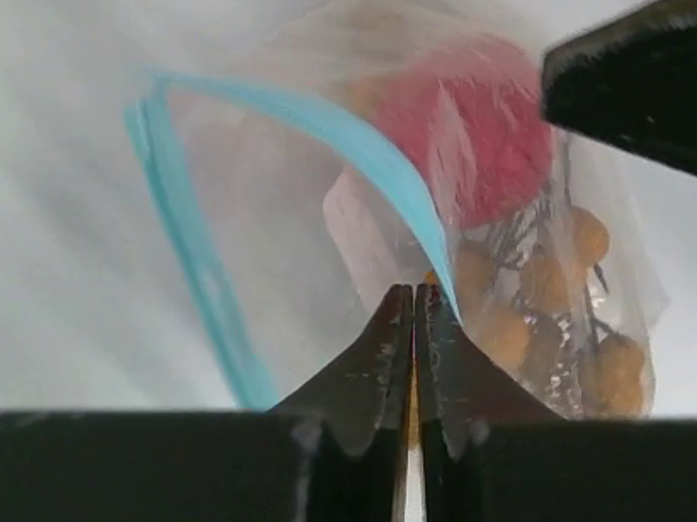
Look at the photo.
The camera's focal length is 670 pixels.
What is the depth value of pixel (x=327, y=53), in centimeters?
25.3 centimeters
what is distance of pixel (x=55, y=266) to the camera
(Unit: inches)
9.4 inches
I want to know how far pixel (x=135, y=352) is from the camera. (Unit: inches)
9.8 inches
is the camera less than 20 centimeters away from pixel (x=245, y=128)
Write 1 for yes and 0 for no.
0
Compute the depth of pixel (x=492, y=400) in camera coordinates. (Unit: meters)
0.085 meters
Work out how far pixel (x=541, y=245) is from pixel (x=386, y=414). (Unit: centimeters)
19.7 centimeters
